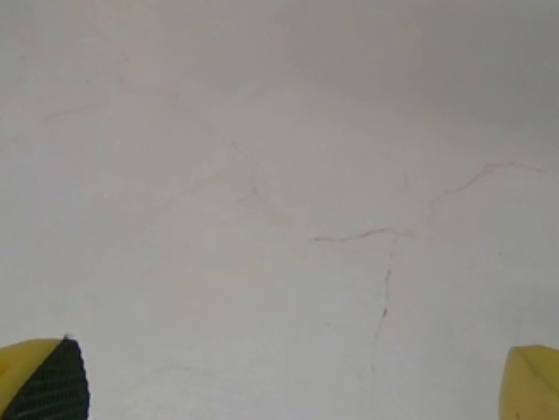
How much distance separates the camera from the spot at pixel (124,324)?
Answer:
0.335 meters
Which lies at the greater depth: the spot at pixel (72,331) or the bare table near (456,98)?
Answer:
The spot at pixel (72,331)
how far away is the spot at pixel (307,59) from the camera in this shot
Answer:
0.321 meters
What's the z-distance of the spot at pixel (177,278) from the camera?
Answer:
0.329 meters
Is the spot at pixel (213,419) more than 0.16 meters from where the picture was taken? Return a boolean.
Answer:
True
